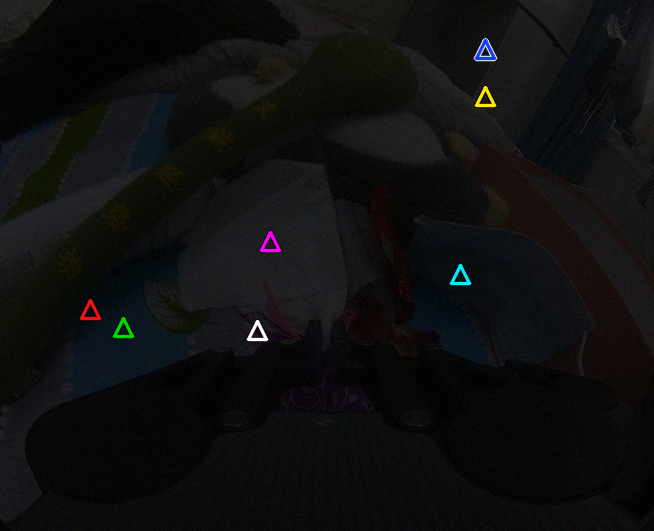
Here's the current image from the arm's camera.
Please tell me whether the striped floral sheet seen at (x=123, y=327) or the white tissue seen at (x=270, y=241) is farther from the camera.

The white tissue.

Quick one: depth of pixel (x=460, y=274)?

24.1 centimeters.

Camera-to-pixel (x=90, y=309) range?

14.7 centimeters.

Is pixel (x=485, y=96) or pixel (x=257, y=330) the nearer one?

Pixel (x=257, y=330).

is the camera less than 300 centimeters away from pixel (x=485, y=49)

Yep.

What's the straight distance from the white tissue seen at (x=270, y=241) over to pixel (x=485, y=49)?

200.2 centimeters.

